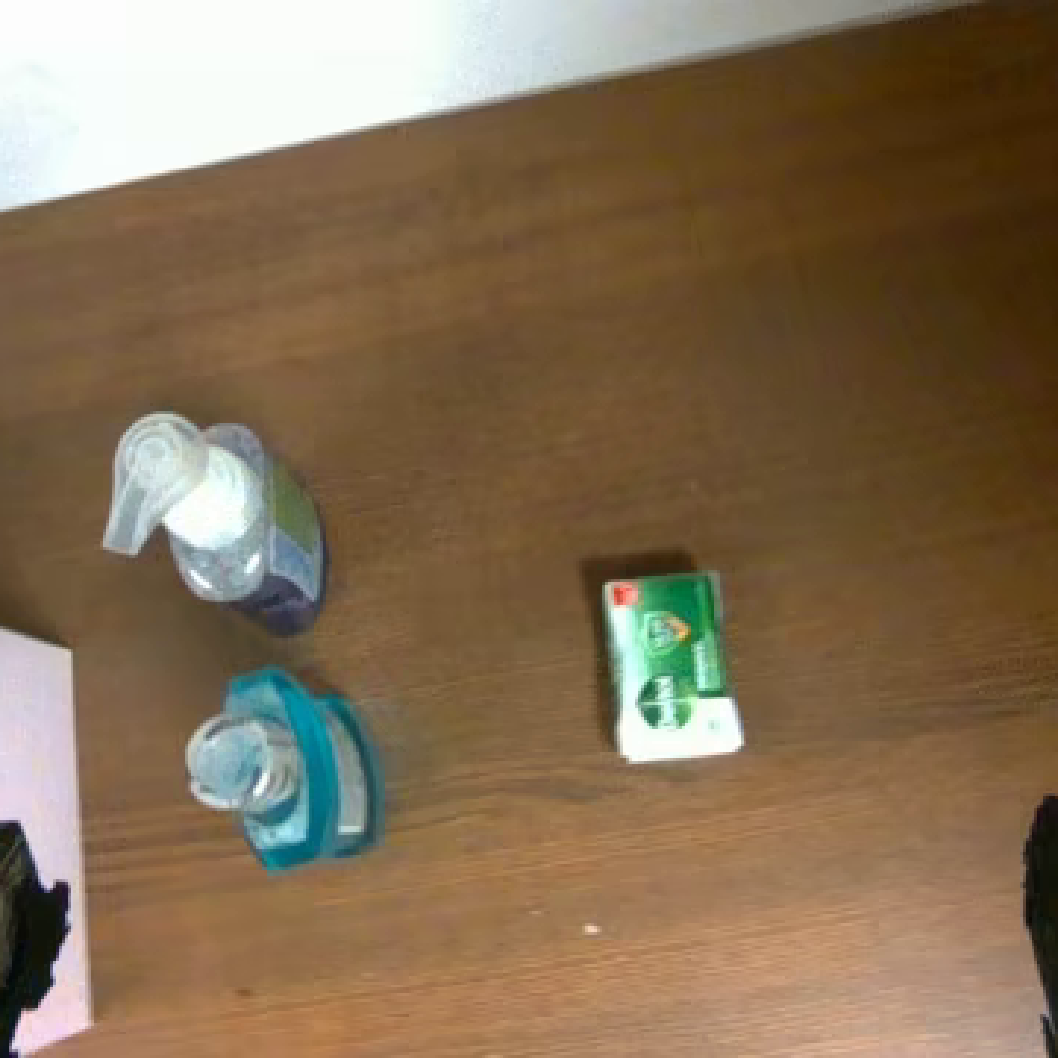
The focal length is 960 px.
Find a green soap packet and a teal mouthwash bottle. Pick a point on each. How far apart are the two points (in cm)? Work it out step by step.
Green soap packet: at (674, 724), depth ~ 45.0 cm
Teal mouthwash bottle: at (283, 765), depth ~ 32.9 cm
Gap in the image plane ~ 15.8 cm
Depth gap = 45.0 - 32.9 = 12.1 cm
Straight-line distance = sqrt(gap in the image plane**2 + depth gap**2) = sqrt(15.8**2 + 12.1**2) = 19.9 cm
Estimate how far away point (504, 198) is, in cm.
58.2
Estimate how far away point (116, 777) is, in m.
0.50
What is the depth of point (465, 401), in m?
0.54
